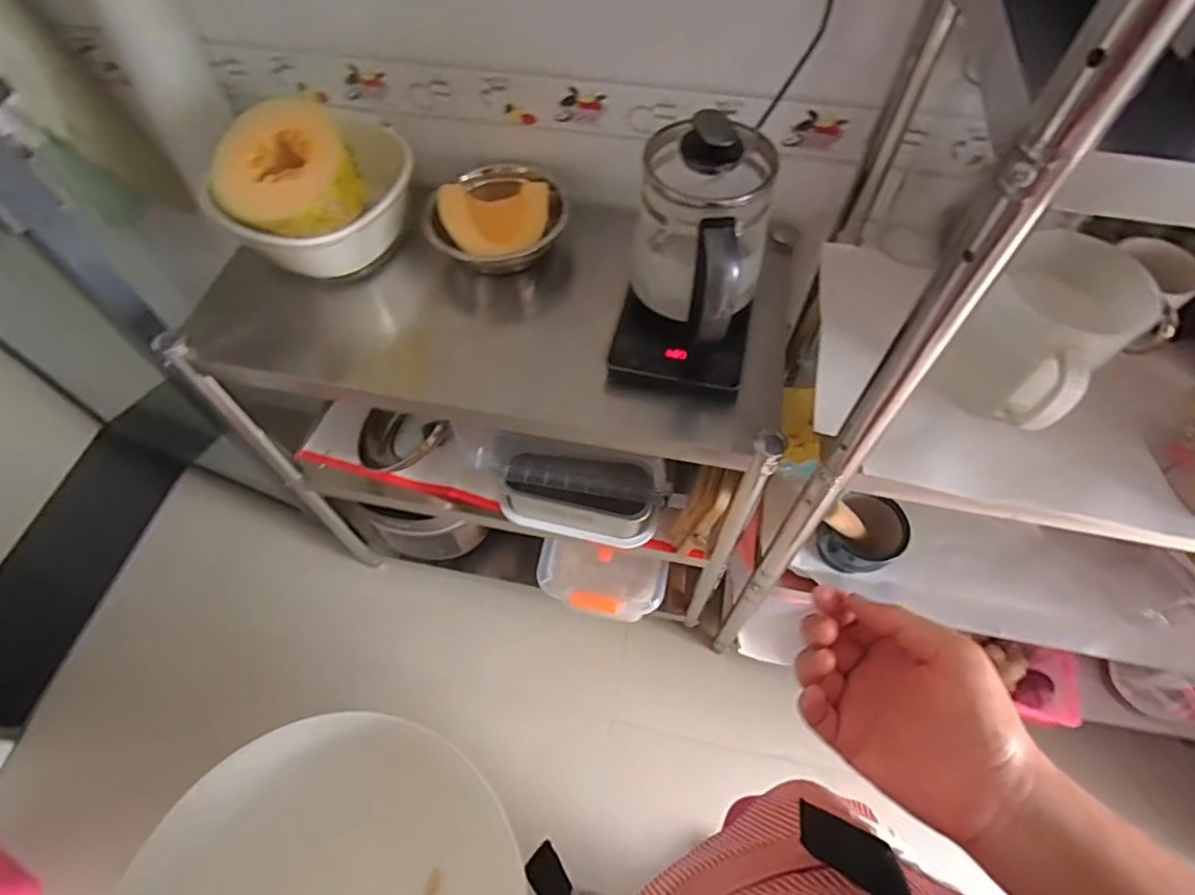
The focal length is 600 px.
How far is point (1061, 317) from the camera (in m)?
0.551
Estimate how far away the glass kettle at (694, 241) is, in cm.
64.7
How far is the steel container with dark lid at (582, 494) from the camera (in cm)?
91.1
